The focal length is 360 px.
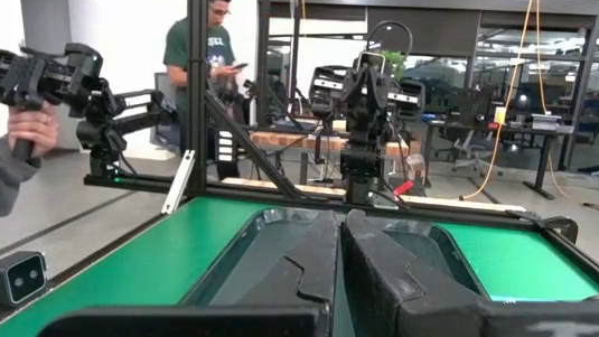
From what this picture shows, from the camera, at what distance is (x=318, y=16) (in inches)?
201.05

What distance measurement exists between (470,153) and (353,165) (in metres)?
4.19

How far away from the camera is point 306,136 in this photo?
75.33 inches

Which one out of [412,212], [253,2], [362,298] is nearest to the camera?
[362,298]

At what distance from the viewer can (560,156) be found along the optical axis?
14.803ft

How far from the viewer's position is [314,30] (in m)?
5.12

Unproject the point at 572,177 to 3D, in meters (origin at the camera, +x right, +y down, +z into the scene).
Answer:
(3.637, 0.119, 4.680)

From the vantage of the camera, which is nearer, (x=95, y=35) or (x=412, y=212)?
(x=412, y=212)

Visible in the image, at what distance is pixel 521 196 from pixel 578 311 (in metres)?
4.58

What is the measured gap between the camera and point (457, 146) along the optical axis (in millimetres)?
4315

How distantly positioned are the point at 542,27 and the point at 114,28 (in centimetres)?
507.2

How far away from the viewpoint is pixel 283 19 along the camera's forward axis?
16.074 feet

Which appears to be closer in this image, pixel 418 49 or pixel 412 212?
pixel 412 212

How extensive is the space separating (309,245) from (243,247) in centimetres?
51.4

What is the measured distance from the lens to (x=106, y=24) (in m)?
4.08

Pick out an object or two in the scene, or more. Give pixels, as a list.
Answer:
- person (221, 55)

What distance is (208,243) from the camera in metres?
0.61

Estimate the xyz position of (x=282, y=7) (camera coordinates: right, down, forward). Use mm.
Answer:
(-223, -2161, 4893)
